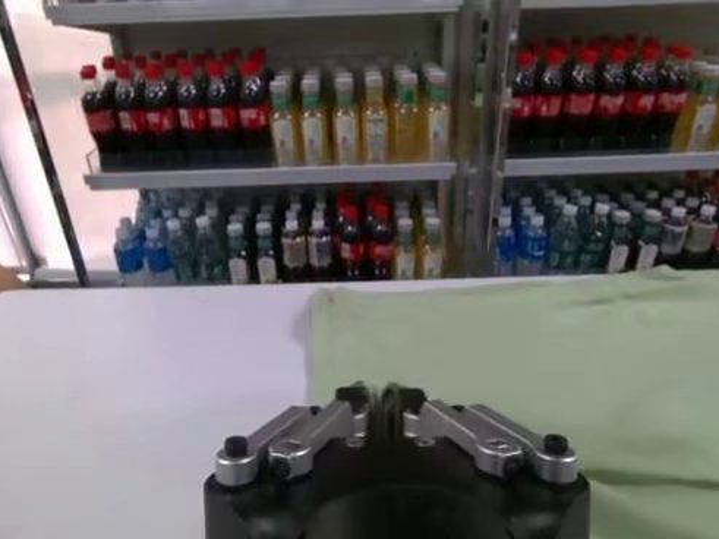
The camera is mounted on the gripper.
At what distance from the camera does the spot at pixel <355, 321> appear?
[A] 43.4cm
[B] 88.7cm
A
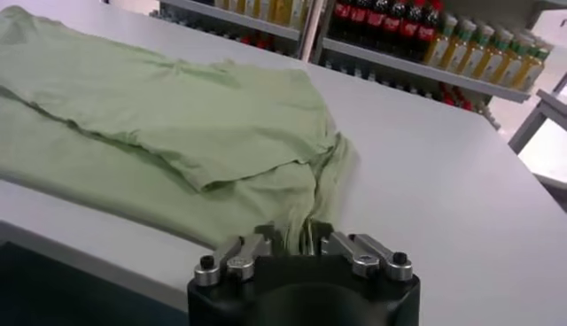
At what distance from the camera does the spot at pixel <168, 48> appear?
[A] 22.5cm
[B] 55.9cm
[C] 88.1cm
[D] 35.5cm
B
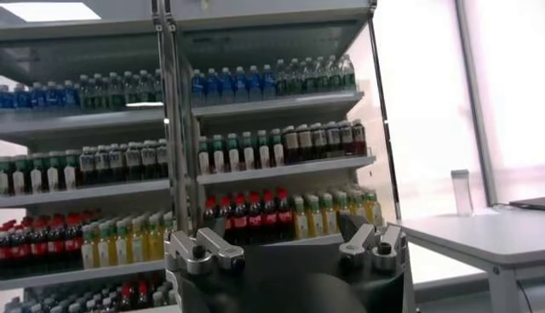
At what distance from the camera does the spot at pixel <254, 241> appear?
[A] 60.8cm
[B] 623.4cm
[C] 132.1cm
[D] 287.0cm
C
